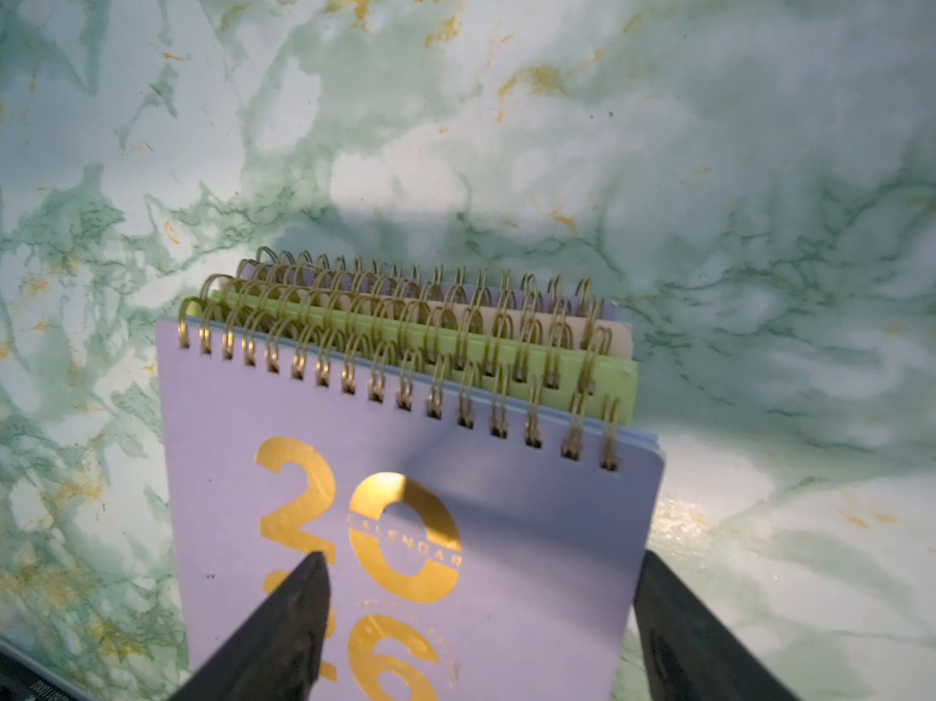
Distance from the claw tips to the lavender cover @ <513, 644> is estimated at 0.03 m.
